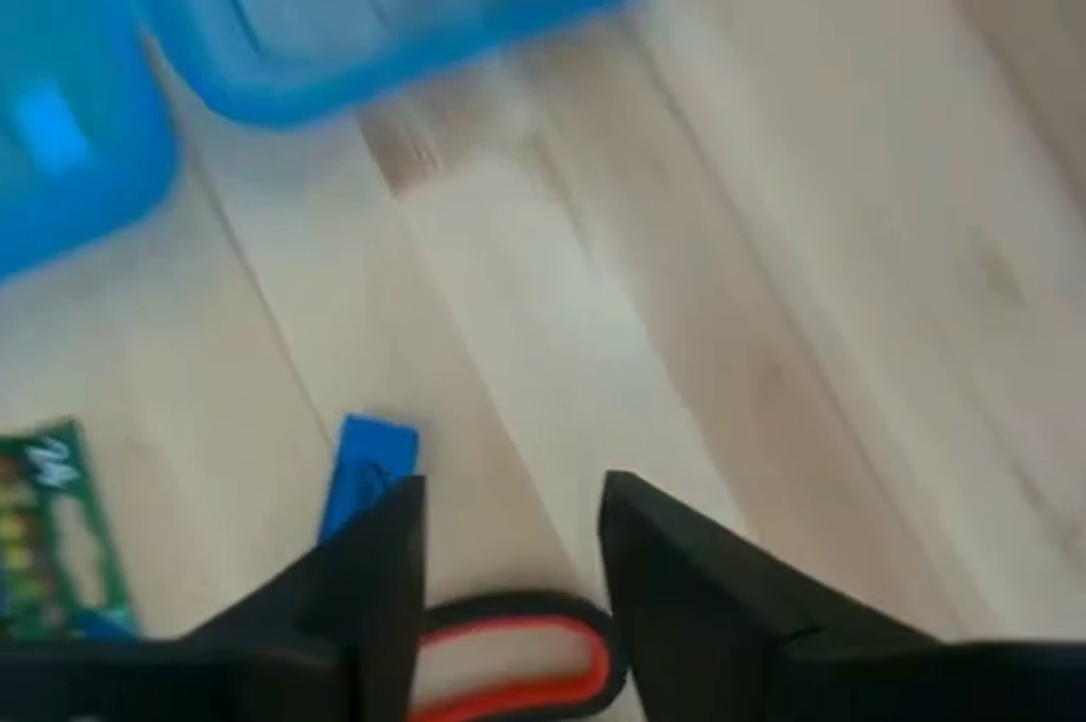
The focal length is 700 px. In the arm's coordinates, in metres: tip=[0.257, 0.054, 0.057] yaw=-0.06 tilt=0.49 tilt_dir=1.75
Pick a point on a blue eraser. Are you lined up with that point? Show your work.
Blue eraser: at (375, 472)
Spot straight below the gripper: (524, 488)
Gap right in the picture: about -0.038 m
Gap up in the picture: about 0.005 m
Picture right, in the arm's axes = (cos(yaw), sin(yaw)) = (cos(-0.06), sin(-0.06)) = (0.998, -0.060)
Picture up, in the arm's axes = (-sin(yaw), cos(yaw)) = (0.060, 0.998)
Move = gap right * picture right + gap up * picture up = -0.038 * (0.998, -0.060) + 0.005 * (0.060, 0.998) = (-0.038, 0.007) m
Target = tip + move = (0.257, 0.054) + (-0.038, 0.007) = (0.219, 0.061) m
Distance to move = sqrt((-0.038)^2 + 0.007^2) = 0.039 m
Lined up (within 0.02 m)? 0.039 >= 0.02, so no
